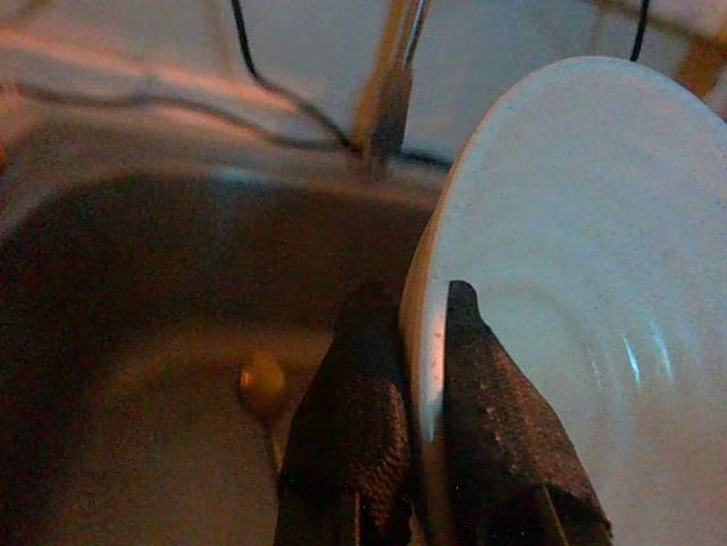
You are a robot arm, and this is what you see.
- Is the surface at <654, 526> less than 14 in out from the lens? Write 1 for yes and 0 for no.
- 1
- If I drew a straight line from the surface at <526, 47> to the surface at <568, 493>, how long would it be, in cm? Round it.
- 47 cm.
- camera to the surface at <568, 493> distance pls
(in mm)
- 55 mm.
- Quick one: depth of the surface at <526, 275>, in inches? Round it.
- 6 in.
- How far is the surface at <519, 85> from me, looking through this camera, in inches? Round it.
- 4 in.
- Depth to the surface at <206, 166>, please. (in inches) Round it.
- 13 in.
